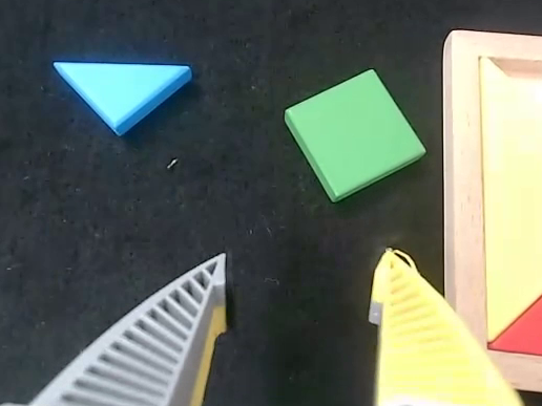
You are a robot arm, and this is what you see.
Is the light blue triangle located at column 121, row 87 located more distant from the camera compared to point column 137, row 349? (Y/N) Y
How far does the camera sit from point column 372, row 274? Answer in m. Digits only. 0.157
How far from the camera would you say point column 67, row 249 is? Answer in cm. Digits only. 15.6
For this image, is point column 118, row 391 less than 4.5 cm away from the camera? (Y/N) N
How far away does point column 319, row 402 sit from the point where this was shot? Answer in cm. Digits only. 14.7
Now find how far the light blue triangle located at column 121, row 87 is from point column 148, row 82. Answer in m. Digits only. 0.009
